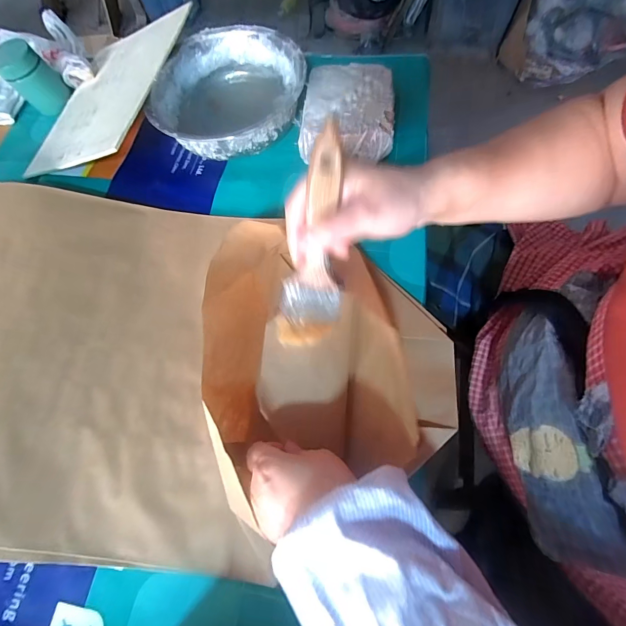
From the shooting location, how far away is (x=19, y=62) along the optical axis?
498mm

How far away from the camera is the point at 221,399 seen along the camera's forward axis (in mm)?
334

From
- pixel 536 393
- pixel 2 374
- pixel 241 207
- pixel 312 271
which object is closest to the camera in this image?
pixel 312 271

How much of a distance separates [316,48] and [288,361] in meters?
1.80

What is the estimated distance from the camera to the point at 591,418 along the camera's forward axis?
0.26 m

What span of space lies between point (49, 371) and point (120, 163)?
30.7 cm

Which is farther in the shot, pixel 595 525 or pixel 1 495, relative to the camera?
pixel 1 495

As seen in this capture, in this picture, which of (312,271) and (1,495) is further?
(1,495)

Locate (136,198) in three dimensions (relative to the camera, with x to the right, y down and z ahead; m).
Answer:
(-0.250, -0.165, 0.491)

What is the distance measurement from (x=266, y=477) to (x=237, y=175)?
1.256 ft

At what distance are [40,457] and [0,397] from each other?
0.07 metres

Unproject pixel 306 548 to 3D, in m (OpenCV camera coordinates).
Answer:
(-0.004, 0.136, 0.229)

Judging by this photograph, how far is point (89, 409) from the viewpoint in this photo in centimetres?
36.3

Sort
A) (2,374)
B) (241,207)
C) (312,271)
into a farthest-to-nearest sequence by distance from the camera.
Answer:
(241,207), (2,374), (312,271)

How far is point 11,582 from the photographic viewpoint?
36.2 cm

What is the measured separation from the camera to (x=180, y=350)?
1.306 ft

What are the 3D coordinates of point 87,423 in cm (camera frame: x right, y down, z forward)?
(-21.8, 10.3, 36.0)

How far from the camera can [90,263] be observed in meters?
0.42

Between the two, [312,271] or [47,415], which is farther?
[47,415]

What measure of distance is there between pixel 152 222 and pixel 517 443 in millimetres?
473

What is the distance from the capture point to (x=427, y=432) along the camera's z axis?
341mm

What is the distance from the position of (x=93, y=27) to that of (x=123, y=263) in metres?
2.42

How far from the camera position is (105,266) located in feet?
1.38
